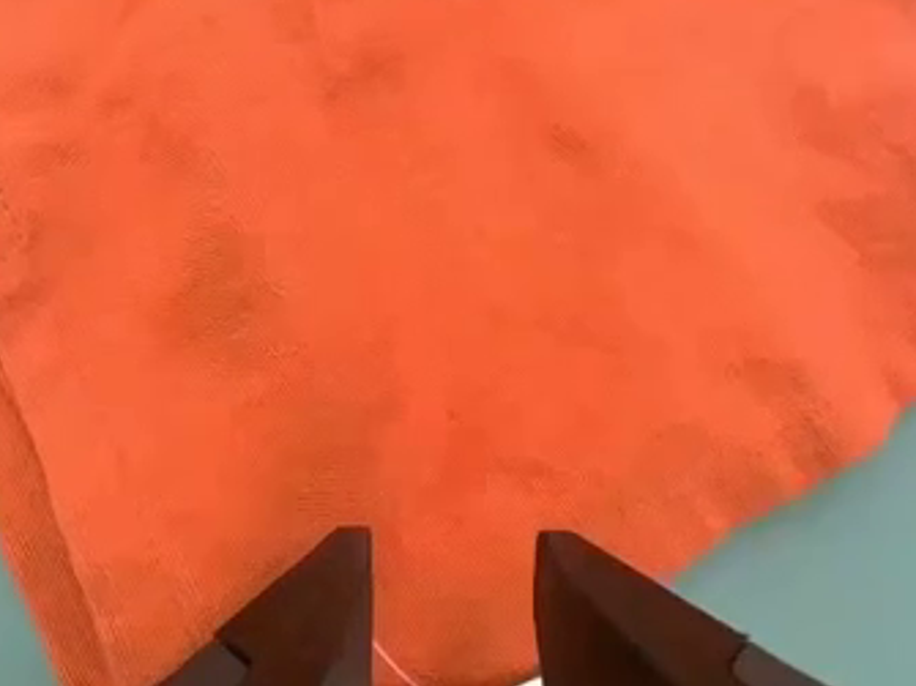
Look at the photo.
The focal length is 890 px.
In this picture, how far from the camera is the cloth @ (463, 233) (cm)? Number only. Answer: 16.2
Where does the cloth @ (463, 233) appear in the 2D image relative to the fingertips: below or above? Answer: above
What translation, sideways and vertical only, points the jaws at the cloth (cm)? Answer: 0.5 to the right; 3.0 up
